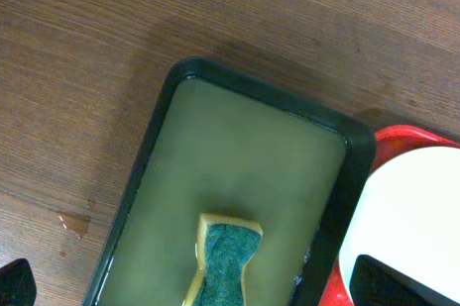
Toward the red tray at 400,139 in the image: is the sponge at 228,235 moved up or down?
Up
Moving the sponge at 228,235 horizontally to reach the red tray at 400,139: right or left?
Right
